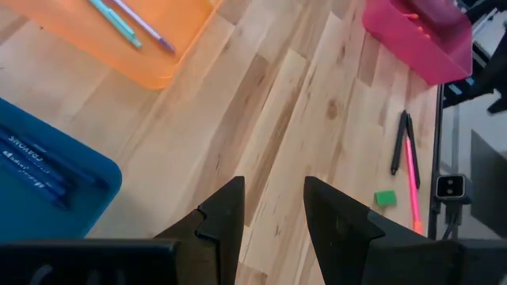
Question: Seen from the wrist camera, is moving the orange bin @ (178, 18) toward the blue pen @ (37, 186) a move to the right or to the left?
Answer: Left.

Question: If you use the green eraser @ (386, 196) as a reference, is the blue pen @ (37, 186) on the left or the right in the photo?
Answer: Left.

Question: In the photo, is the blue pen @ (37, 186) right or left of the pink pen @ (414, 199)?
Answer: Left.

